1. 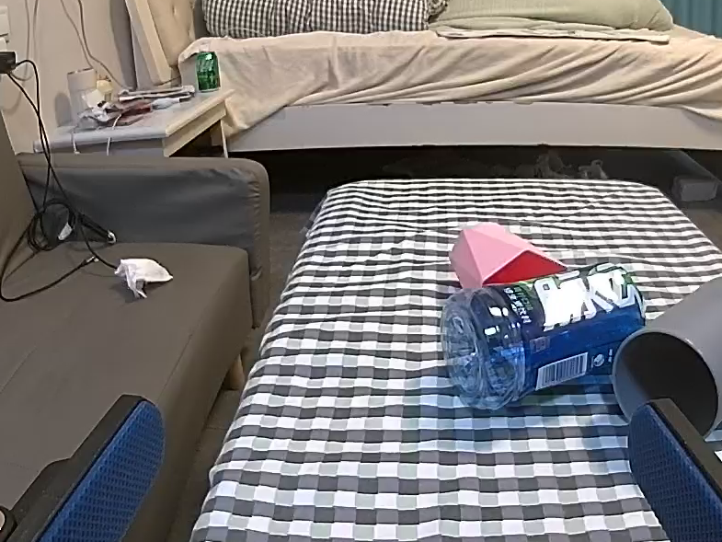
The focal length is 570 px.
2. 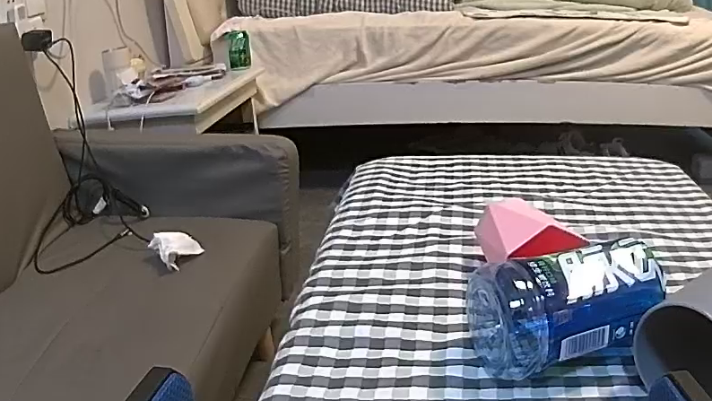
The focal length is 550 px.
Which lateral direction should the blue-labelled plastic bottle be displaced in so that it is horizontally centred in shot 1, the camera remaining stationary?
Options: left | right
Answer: left
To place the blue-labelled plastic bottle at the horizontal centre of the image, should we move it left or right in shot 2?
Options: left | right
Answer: left
